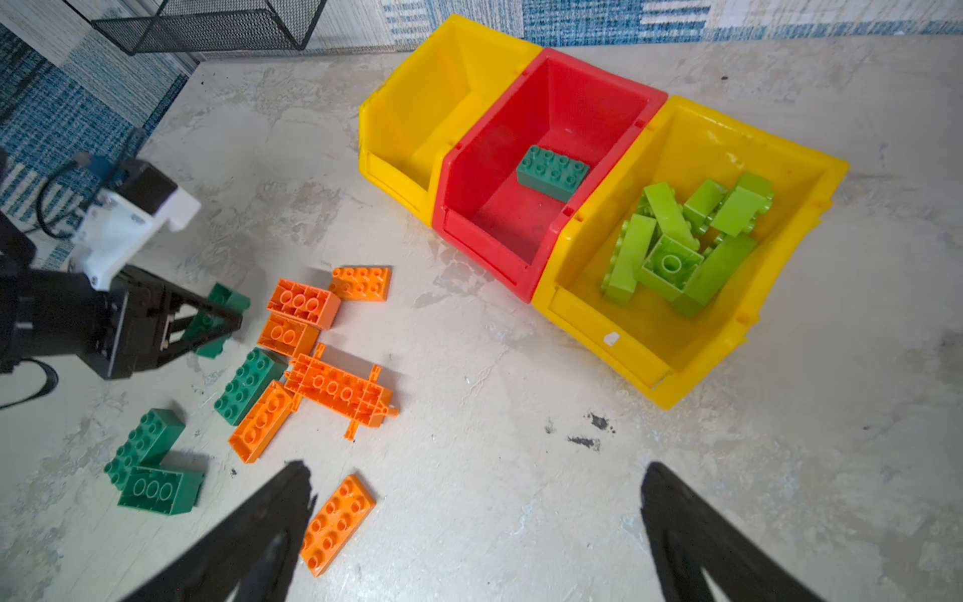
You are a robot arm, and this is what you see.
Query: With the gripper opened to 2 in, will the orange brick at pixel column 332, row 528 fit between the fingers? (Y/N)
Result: Y
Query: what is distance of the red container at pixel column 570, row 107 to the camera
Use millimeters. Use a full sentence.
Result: The camera is separated from the red container at pixel column 570, row 107 by 326 mm.
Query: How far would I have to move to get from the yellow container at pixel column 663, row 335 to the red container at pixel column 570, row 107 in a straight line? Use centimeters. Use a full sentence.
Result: Measured in 3D, the distance from the yellow container at pixel column 663, row 335 to the red container at pixel column 570, row 107 is 21.5 cm.
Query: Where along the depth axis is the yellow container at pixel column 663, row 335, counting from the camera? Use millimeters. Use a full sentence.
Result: Seen from the camera, the yellow container at pixel column 663, row 335 lies at a depth of 270 mm.
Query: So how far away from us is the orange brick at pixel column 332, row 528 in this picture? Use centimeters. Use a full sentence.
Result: The estimated depth of the orange brick at pixel column 332, row 528 from the camera is 27.1 cm.
